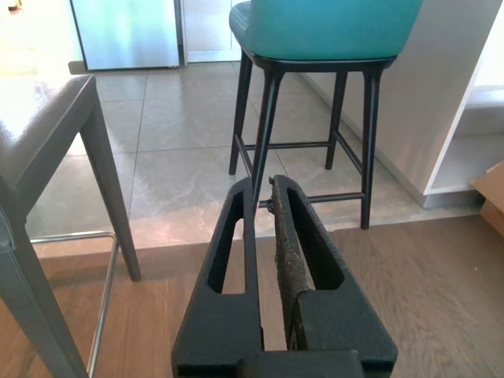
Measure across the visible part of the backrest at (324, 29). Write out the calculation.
True span ≈ 36.7 cm
Edge pixels: (247, 29), (411, 29)
Span in the image = 411 - 247 = 164 px
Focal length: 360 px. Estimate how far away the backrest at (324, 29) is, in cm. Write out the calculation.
Depth = focal length · true span / span in the image = 360 · 36.7 / 164 = 80.6 cm
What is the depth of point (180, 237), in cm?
112.9
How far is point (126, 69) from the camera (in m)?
2.391
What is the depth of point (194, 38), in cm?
242.5
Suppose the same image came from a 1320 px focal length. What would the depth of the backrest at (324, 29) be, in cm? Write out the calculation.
Depth = focal length · true span / span in the image = 1320 · 36.7 / 164 = 295.4 cm
